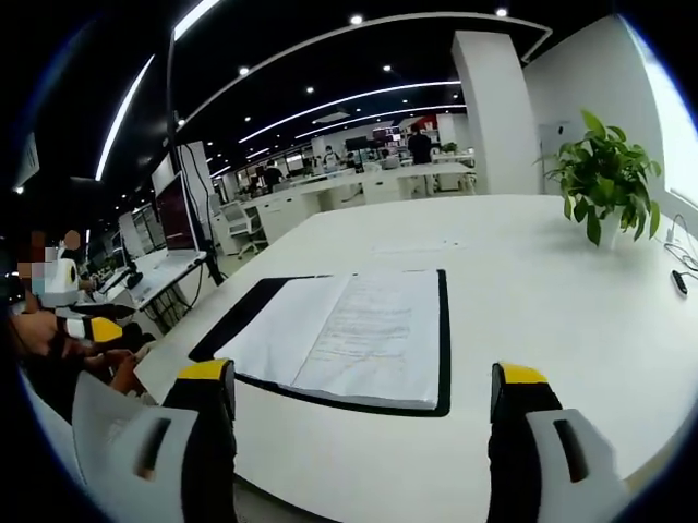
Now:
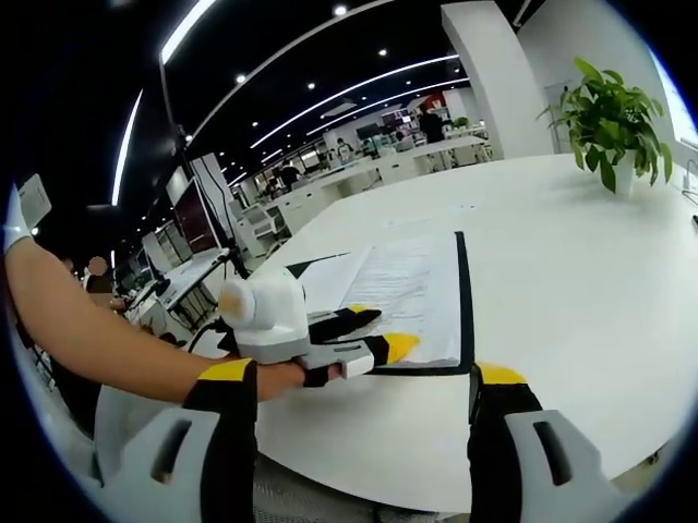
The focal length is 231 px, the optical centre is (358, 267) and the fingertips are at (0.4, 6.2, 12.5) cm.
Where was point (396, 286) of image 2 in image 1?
[377, 320]
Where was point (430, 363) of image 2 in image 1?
[408, 403]
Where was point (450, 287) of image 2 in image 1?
[430, 328]
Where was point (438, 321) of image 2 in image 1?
[418, 363]
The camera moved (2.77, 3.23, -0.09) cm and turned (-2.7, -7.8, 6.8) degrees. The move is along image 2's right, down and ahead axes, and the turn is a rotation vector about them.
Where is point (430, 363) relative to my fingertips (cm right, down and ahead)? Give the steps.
Same point in image 1: (408, 403)
Lens distortion: too large to triangulate
Depth by eye ~ 21.7 cm
Right of the camera ~ 7.5 cm
Down from the camera ~ 10.0 cm
From the fingertips = (right, down, depth) - fingertips = (7.5, 10.0, 21.7) - (0.4, 6.2, 12.5) = (7.1, 3.8, 9.2) cm
Would the fingertips close on that exact spot? no
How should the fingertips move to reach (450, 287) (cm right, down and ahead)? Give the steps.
Same point in image 1: (430, 328)
Lens distortion: small
Without the rotation = (430, 328) rotated by (2.7, 7.8, -6.8) degrees = (472, 308)
Shift in x = 472 - 450 = 22 px
Pixels from centre = 472 - 358 = 114 px
Depth = (focal length * move right - pixels from centre * move ahead) / shift = (231 * 2.77 - 114 * (-0.09)) / 22 = (639.87 - (-10.26)) / 22 = 650.13 / 22 = 29.6 cm
Right of the camera ~ 12.6 cm
Down from the camera ~ 2.7 cm
From the fingertips = (right, down, depth) - fingertips = (12.6, 2.7, 29.6) - (0.4, 6.2, 12.5) = (12.2, -3.5, 17.1) cm
Would the fingertips close on that exact spot? no
